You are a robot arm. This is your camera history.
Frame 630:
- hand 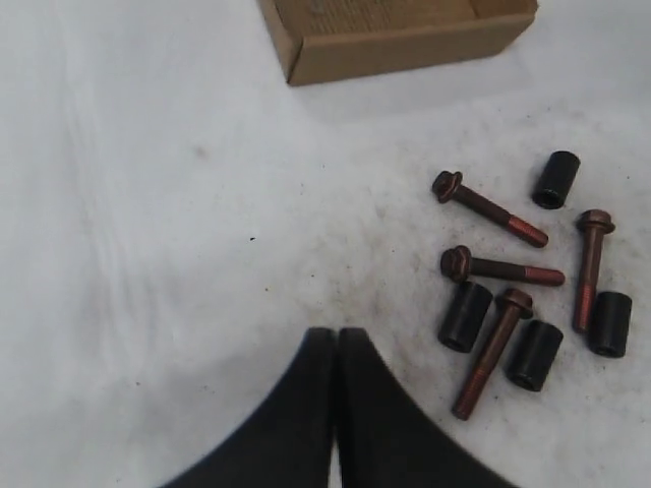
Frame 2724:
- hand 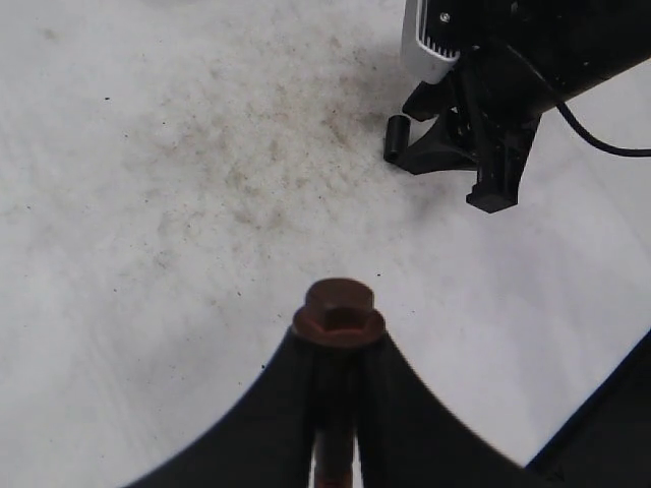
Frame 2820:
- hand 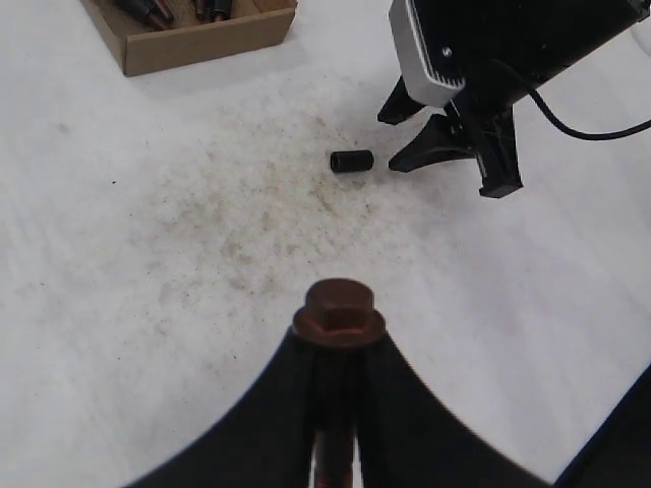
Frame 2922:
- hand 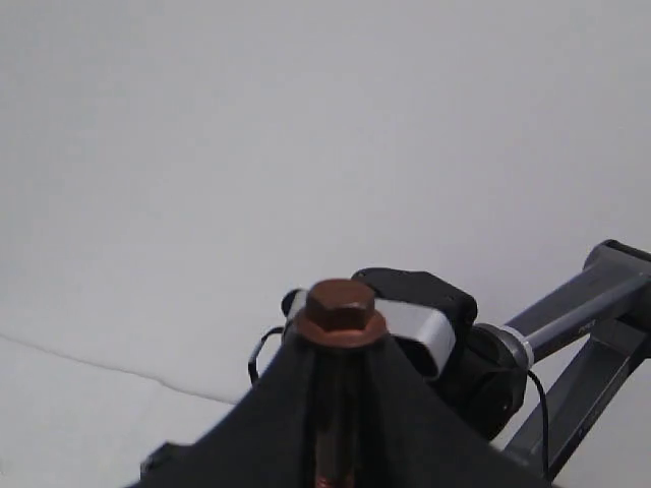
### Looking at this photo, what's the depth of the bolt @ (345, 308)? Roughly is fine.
10 centimetres

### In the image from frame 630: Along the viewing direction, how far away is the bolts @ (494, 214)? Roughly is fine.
29 centimetres

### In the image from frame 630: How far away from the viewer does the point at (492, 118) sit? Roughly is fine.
32 centimetres

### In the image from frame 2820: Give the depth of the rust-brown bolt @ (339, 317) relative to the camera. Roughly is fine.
10 centimetres

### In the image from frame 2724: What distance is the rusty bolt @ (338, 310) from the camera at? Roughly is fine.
10 centimetres

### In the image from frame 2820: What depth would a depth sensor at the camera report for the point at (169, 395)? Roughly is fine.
30 centimetres

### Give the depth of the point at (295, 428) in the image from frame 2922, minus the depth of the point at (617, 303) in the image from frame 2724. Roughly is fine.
-34 centimetres

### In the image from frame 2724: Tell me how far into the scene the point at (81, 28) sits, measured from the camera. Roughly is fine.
33 centimetres

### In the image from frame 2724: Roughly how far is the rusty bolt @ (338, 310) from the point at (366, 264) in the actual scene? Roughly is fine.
25 centimetres

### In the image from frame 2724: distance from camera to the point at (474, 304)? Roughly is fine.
37 centimetres

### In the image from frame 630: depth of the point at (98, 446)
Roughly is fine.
21 centimetres

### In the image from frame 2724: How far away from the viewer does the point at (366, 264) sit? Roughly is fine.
35 centimetres

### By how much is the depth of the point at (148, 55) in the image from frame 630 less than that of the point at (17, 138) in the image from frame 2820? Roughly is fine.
7 centimetres

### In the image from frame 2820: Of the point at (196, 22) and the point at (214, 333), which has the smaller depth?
the point at (214, 333)

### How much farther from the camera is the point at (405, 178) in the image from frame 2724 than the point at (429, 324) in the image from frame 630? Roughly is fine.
12 centimetres

